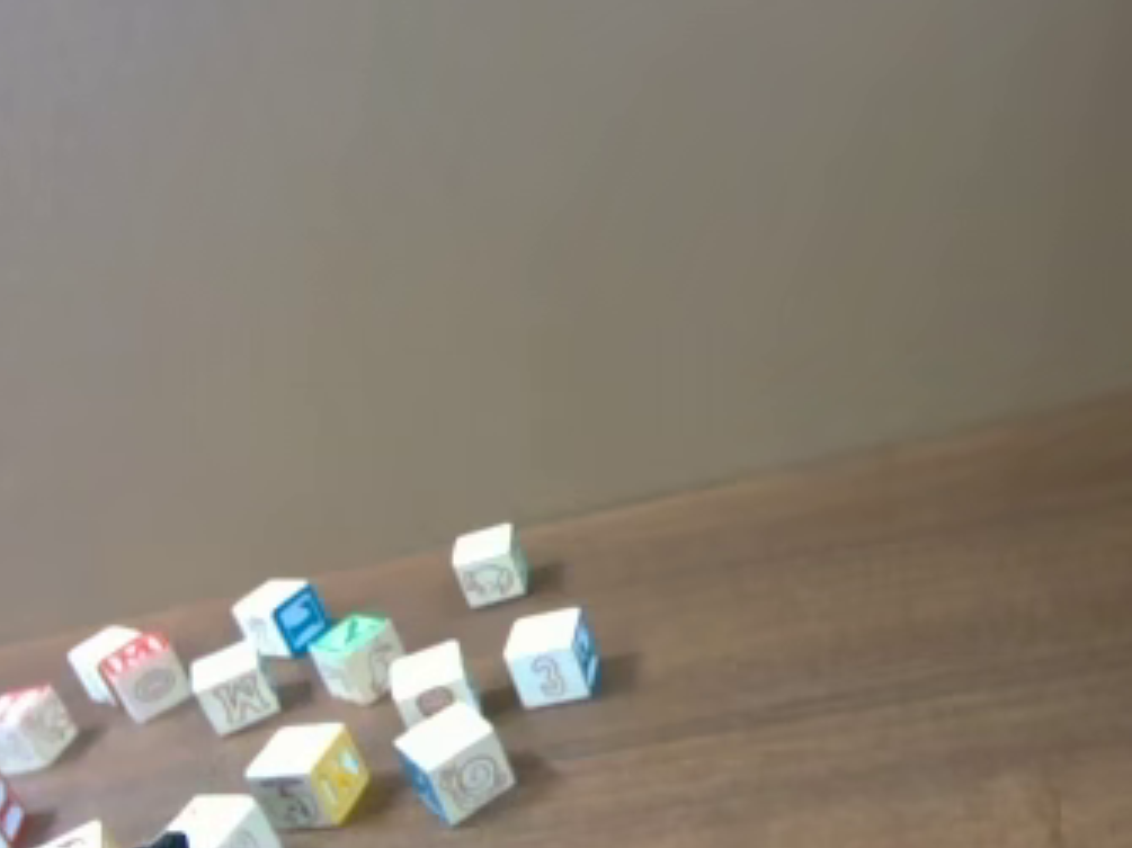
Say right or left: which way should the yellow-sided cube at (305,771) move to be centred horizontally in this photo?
right
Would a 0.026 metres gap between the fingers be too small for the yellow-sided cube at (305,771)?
yes
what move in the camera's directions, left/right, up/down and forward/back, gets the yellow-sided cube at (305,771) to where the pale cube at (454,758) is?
right: 0.060 metres; up: 0.008 metres; back: 0.013 metres
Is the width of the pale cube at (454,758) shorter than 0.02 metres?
no
